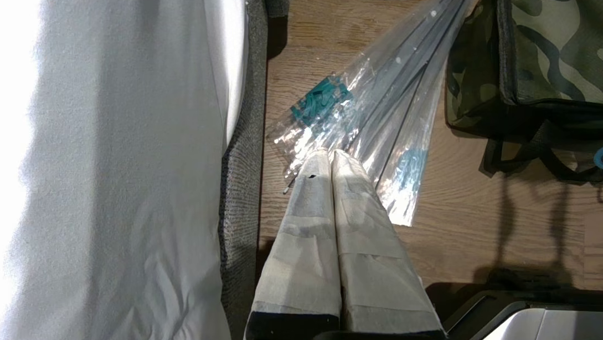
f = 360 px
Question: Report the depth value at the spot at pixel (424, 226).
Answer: Roughly 25.2 inches.

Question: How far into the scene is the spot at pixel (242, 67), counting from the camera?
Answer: Roughly 11.4 inches.

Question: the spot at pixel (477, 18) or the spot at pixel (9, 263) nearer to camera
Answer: The spot at pixel (9, 263).

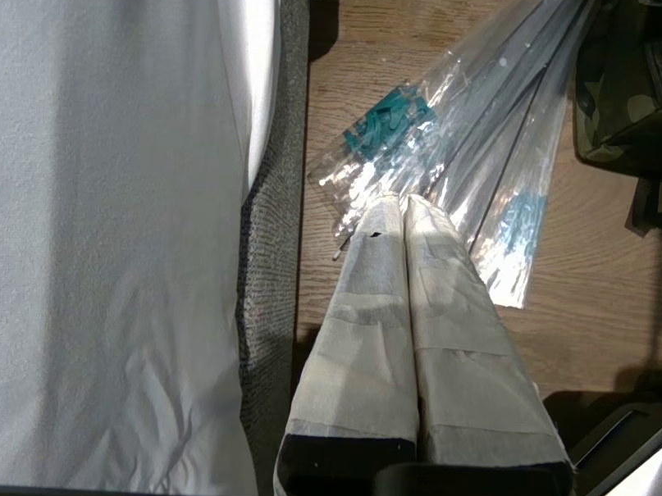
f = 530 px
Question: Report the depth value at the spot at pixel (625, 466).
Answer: Roughly 14.8 inches.

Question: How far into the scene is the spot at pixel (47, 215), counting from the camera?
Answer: Roughly 4.8 inches.

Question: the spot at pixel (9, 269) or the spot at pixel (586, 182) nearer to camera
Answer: The spot at pixel (9, 269).

